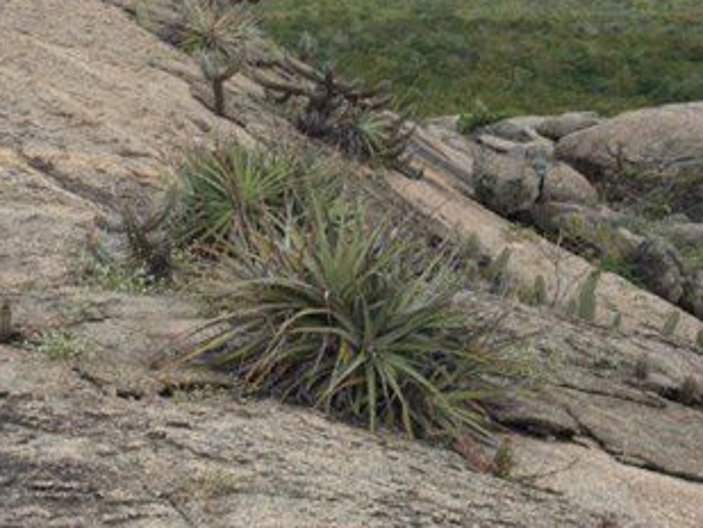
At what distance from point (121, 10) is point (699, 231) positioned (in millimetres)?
7097

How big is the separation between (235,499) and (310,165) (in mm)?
4956

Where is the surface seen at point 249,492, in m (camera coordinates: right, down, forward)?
(-0.36, 0.80, 4.93)

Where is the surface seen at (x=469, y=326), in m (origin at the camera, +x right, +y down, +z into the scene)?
(0.56, 0.30, 6.85)

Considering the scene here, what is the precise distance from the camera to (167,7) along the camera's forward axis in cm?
1728

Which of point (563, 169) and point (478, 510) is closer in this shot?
point (478, 510)

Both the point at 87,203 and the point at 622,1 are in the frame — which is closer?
the point at 87,203

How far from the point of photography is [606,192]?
19490 millimetres

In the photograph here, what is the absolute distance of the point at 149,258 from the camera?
7672 mm

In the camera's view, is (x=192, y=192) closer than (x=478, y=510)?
No

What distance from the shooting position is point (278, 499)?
16.1 ft

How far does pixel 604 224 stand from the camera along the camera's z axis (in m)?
14.9

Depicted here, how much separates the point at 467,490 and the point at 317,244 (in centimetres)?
170

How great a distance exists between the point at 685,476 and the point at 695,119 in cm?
1507

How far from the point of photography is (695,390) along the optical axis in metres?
8.06

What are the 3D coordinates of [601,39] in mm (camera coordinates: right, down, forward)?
(6379, -5745, 36691)

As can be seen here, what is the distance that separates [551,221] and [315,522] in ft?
34.7

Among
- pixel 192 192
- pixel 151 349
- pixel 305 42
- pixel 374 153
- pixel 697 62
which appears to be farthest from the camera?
pixel 697 62

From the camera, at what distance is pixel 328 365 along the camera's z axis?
628cm

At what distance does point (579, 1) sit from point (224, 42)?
3404 centimetres

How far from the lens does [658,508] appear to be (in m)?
6.04

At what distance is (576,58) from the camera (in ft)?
113

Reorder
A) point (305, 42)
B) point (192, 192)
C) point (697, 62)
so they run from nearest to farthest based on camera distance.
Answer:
point (192, 192), point (305, 42), point (697, 62)
